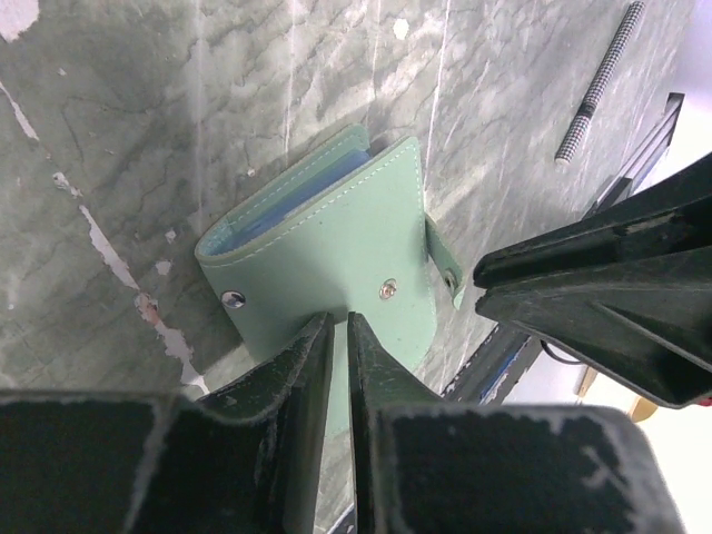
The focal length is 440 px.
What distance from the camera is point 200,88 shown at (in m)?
0.106

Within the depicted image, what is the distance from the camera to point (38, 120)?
8.5 centimetres

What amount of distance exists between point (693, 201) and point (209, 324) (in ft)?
0.511

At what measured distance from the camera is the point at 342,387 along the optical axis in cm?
17.3

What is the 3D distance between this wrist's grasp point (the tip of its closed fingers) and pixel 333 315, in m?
0.009

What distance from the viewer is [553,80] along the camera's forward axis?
10.06 inches

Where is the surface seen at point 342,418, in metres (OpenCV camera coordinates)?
(-0.005, 0.063, 0.183)

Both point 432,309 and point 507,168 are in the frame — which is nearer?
point 432,309

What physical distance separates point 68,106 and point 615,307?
162 mm

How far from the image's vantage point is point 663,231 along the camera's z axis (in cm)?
14.4

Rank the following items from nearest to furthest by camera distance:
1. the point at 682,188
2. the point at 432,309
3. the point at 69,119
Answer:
the point at 69,119 → the point at 682,188 → the point at 432,309

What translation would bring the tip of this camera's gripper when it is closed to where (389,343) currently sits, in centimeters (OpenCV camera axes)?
(1.3, 1.2, 3.1)

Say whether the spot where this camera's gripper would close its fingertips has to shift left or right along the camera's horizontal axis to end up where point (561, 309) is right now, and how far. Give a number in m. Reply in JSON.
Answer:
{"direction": "right", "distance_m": 0.069}

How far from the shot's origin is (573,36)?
0.255 meters

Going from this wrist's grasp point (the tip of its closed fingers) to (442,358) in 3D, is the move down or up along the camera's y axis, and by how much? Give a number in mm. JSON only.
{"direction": "down", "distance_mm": 37}

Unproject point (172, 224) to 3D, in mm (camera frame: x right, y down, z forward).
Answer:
(-47, -12, 113)

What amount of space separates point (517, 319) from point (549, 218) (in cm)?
21.2

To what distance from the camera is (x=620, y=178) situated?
0.466 meters

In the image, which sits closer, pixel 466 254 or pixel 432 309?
pixel 432 309

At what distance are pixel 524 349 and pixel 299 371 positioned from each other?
0.348 meters

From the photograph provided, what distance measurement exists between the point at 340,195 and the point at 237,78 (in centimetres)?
4.2

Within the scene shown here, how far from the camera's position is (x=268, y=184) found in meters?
0.130

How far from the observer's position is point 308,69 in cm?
12.8

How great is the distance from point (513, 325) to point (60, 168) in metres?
0.143

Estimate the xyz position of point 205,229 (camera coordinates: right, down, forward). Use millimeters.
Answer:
(-41, -11, 121)

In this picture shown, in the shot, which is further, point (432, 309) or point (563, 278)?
point (432, 309)

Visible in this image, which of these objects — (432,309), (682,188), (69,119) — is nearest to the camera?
(69,119)
